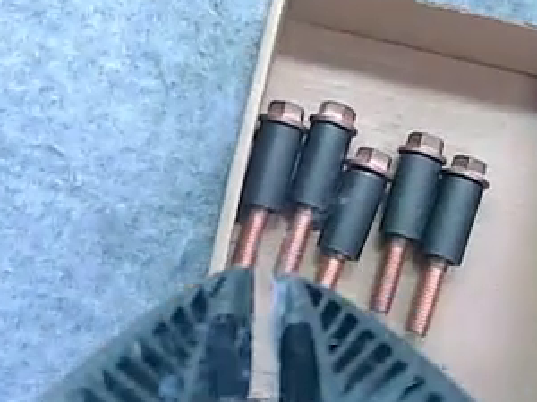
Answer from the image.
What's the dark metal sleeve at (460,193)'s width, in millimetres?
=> Approximately 17 mm
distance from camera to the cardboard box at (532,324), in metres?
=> Approximately 0.338 m
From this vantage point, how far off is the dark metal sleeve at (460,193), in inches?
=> Approximately 12.8 in
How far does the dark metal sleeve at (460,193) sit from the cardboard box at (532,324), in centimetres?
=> Approximately 6.5 cm
